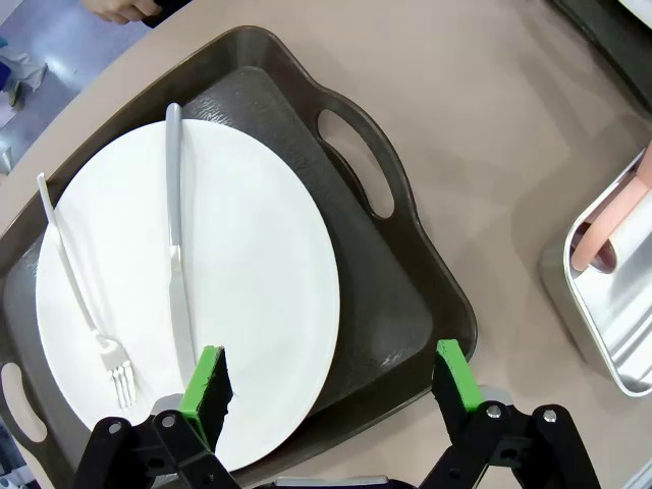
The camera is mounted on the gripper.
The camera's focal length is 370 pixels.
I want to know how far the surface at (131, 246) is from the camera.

It's about 254 millimeters away.

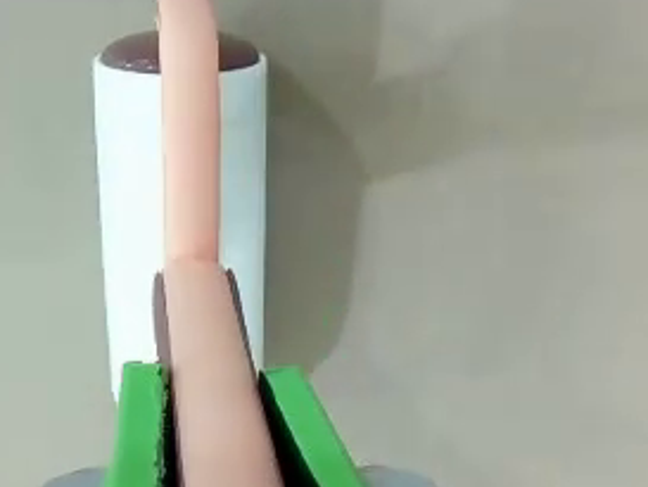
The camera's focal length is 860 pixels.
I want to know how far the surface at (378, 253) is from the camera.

It's about 251 millimeters away.

